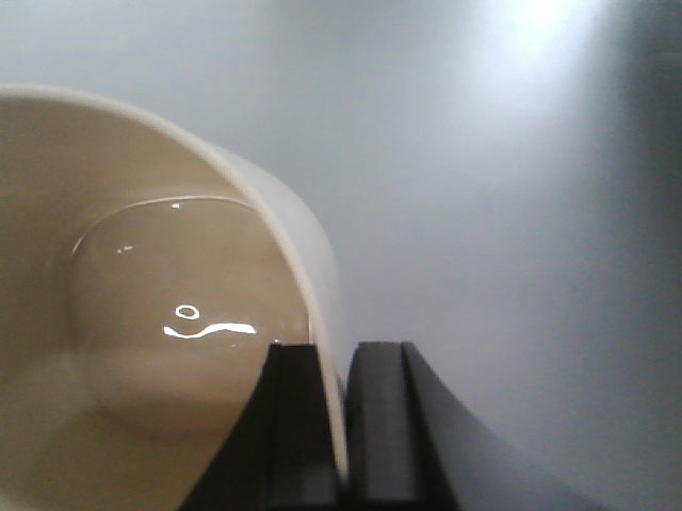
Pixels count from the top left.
What distance separates the surface at (x=67, y=418) from the camera? Report lengths in metres.
Answer: about 0.166m
how far away is the white bin located at (x=137, y=266) from the camera in this shot
Report lengths in metres.
Answer: about 0.181m
Is the surface at (x=66, y=258) nearer the camera than the surface at (x=297, y=465) is?
Answer: no
Estimate how far from the lens the surface at (x=150, y=232) is. Report lengths in metres.
Answer: about 0.181m
Kindly provide the distance between the surface at (x=297, y=465) and the white bin located at (x=137, y=266). Report lengths in metres.
Answer: about 0.124m
Work out how far the surface at (x=167, y=295) is from the camera's viewpoint. Report lengths in metres.
Answer: about 0.182m
Give me the range from the camera to the surface at (x=57, y=227). Report lengths in metres.
Answer: about 0.169m
how far away is the surface at (x=257, y=283) from the surface at (x=150, y=232)
Report lengths in metres.
Answer: about 0.040m
